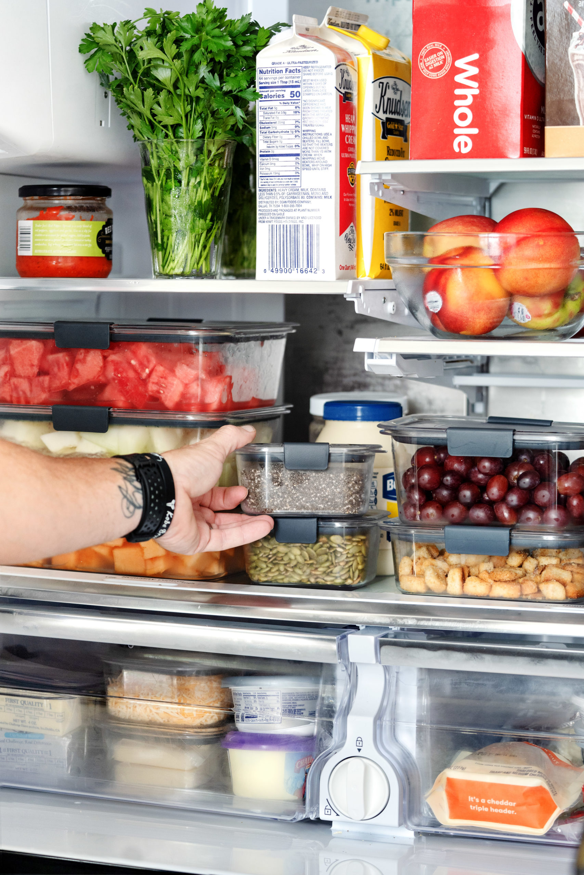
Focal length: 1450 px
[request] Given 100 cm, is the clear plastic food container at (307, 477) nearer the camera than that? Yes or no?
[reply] No
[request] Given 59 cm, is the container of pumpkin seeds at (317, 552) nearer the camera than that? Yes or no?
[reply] No
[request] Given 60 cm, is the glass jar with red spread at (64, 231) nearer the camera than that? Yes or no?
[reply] No
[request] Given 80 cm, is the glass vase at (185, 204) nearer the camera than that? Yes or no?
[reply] No
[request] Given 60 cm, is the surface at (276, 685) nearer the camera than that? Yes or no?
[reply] No
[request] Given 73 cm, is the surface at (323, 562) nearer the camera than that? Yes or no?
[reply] No
